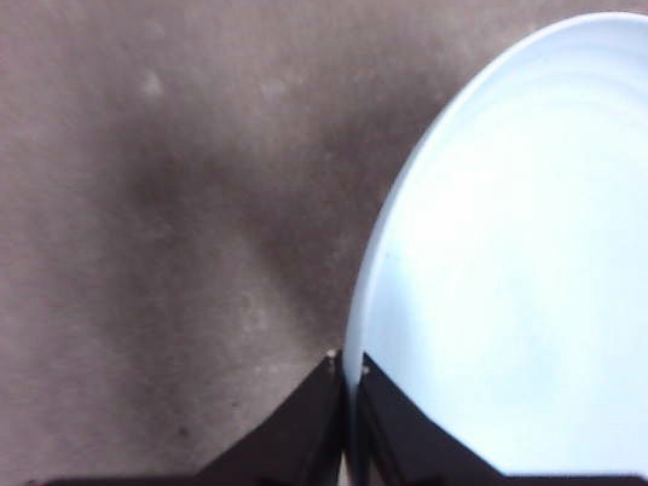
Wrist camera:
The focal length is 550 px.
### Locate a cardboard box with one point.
No cardboard box visible.

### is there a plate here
Yes.

